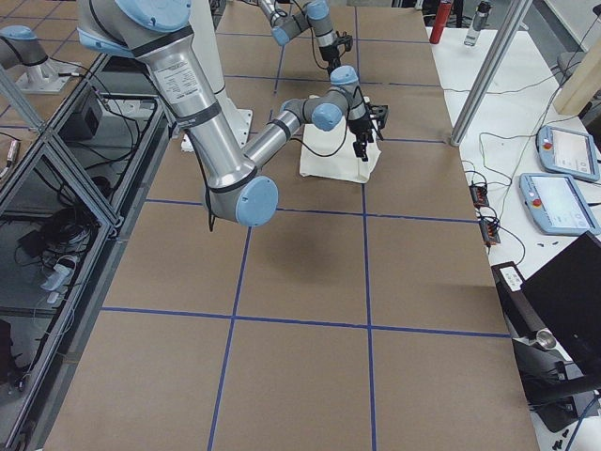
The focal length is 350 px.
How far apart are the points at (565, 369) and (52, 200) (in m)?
2.66
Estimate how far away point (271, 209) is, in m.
0.80
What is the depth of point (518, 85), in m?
1.87
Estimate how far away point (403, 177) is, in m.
1.34
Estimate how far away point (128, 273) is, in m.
1.10
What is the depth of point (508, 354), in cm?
96.4
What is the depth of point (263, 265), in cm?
111.9
